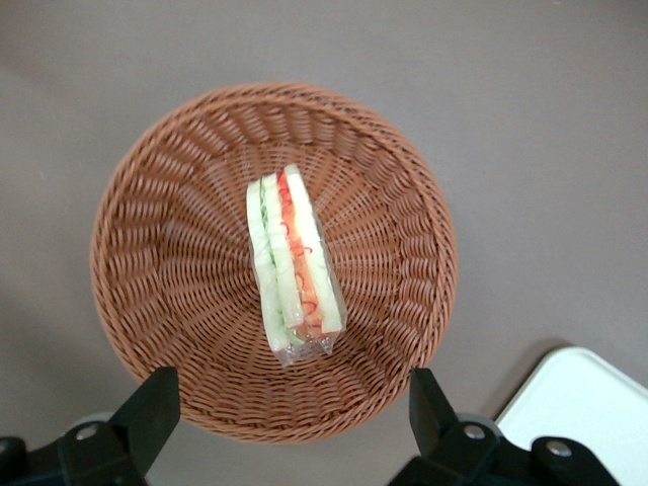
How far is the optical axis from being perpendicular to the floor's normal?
84°
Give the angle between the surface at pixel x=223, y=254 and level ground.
5°
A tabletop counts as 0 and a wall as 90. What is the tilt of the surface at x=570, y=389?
0°
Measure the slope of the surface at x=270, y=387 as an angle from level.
57°
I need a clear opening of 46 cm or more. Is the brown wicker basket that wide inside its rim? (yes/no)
No
